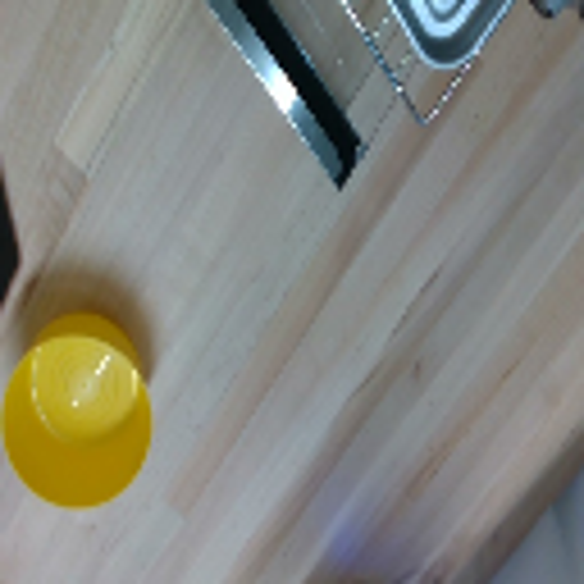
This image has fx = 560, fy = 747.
please estimate depth for the yellow bowl
19.4 in
More than 33 in between the camera and point (376, 75)?
no
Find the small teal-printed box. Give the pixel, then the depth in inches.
no small teal-printed box in this image
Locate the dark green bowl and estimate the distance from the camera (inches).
no dark green bowl in view
Of point (335, 330) and point (540, 504), which has the smaller depth?
point (335, 330)
